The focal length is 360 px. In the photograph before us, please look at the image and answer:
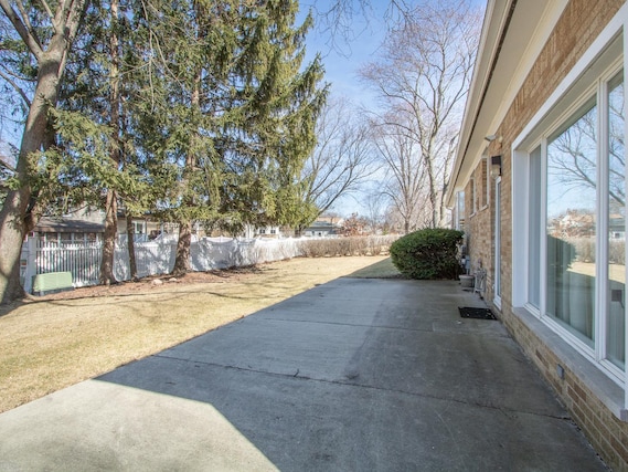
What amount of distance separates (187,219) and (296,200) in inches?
147

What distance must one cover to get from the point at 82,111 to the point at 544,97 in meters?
11.7

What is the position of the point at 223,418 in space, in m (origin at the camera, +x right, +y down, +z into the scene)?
(-0.70, 1.41, 2.77)

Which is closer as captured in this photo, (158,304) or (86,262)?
(158,304)

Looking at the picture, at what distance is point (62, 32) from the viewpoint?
8427 mm

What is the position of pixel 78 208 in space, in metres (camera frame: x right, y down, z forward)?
(-6.45, -0.76, 9.80)

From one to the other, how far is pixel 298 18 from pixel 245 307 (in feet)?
37.2

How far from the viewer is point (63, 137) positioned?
8.16 m

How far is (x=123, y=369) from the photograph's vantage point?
3827mm

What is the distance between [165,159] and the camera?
1030 cm

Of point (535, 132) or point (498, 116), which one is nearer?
point (535, 132)

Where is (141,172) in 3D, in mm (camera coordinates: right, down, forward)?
(-5141, -1879, 10678)

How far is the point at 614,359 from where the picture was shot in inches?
89.3

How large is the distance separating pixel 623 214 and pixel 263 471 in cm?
262

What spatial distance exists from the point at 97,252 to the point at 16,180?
3792 millimetres

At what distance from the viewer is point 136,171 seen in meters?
10.2

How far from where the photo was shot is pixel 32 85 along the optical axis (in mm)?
9945

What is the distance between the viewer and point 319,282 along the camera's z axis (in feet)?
36.8

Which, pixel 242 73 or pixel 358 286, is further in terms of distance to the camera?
pixel 242 73

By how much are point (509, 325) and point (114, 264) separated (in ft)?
36.6

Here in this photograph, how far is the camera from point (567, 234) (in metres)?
3.18

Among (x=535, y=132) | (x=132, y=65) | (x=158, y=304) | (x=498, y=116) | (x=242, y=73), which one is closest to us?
(x=535, y=132)

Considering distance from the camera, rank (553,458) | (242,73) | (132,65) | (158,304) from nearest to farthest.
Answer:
(553,458), (158,304), (132,65), (242,73)
